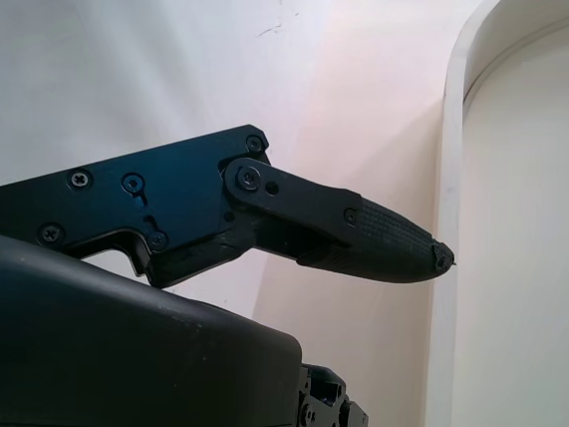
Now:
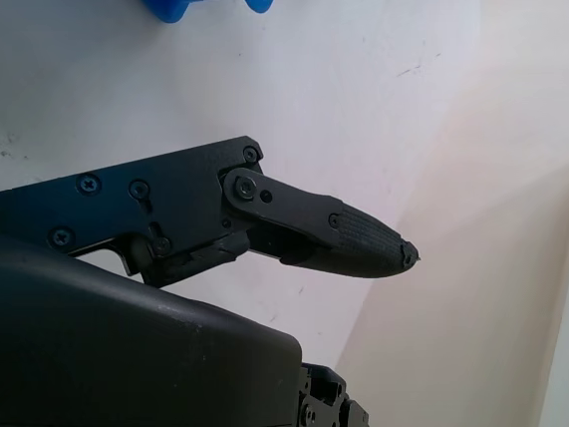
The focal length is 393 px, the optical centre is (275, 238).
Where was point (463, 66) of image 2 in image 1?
[323, 29]
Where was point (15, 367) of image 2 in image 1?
on the gripper
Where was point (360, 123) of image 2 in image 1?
[227, 87]
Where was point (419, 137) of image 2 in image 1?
[290, 99]
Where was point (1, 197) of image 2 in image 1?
on the gripper
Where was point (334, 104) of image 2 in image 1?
[195, 68]
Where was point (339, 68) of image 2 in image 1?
[194, 29]
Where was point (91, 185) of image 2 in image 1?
on the gripper
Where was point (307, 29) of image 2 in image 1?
out of view
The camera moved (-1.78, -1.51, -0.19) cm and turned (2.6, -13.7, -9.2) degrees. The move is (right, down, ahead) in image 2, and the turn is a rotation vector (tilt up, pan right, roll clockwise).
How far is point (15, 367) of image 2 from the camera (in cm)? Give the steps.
In image 1: it moves with the camera, so can't triangulate
Estimated depth ≈ 5.1 cm
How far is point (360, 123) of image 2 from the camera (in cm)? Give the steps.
In image 1: (227, 87)
Lens distortion: small
With the camera's turn undone = (227, 87) rotated by (-2.6, 13.7, 9.2) degrees = (344, 108)
Shift in x = 344 - 360 = -16 px
Pixels from centre = 344 - 275 = 69 px
Depth = (focal length × move right - pixels from centre × move ahead) / shift = (393 × (-1.78) - 69 × (-0.19)) / (-16) = (-699.54 - (-13.11)) / (-16) = -686.43 / (-16) = 42.9 cm
